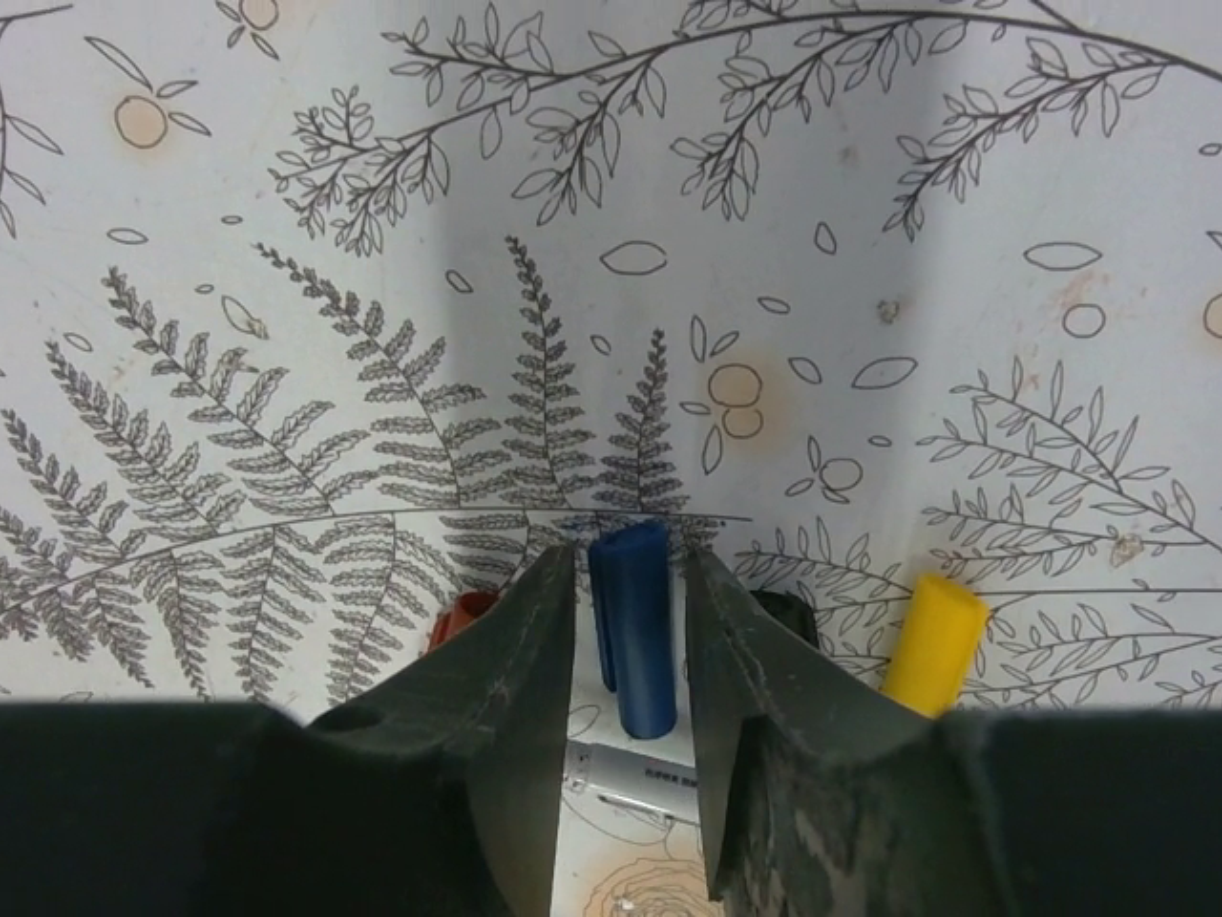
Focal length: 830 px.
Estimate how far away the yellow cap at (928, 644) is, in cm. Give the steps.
Physical span ≈ 1.2 cm
Opposite edges: (902, 635), (971, 659)
Apparent span = √((971 - 902)² + (659 - 635)²) = 73 px
Distance from the camera = focal length · physical span / apparent span = 830 · 1.2 / 73 = 13.6 cm
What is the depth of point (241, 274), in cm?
14.0
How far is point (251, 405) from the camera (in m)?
0.149
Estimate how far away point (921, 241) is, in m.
0.129
